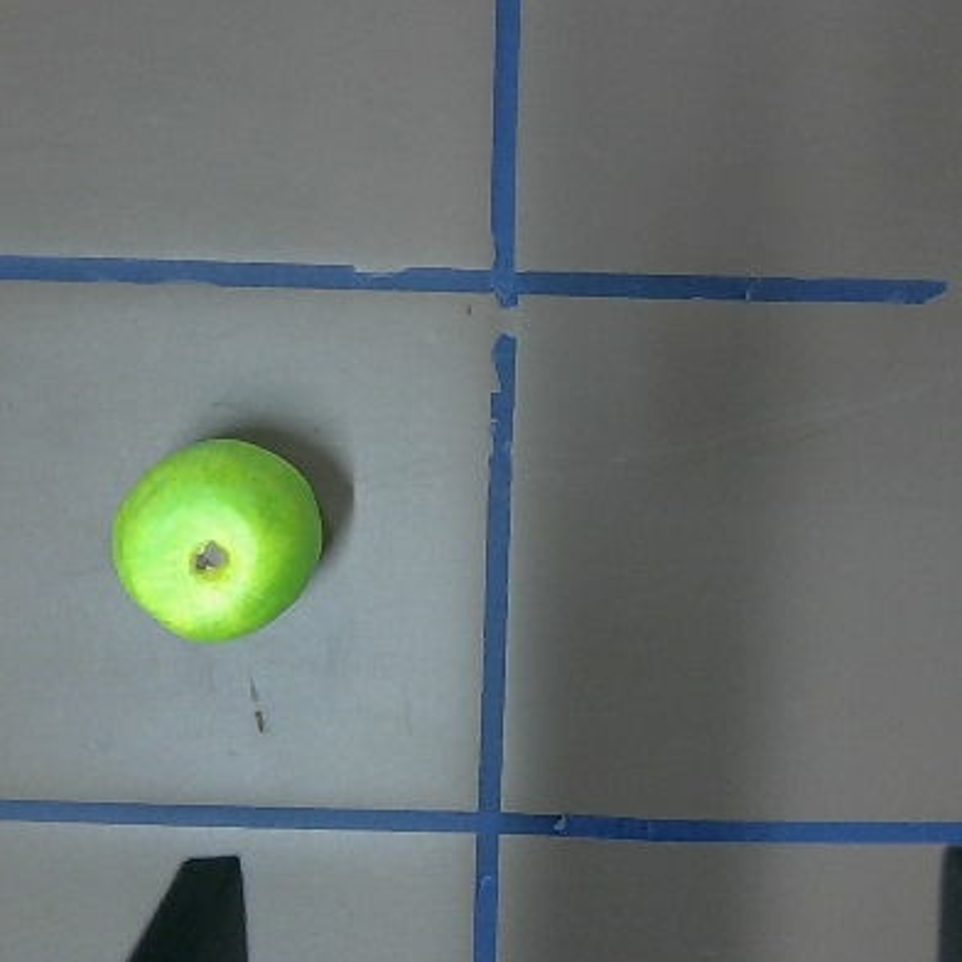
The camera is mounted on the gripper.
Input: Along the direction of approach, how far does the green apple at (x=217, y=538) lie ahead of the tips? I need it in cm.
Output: Roughly 26.4 centimeters.
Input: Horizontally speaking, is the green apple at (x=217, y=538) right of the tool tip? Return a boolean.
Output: False
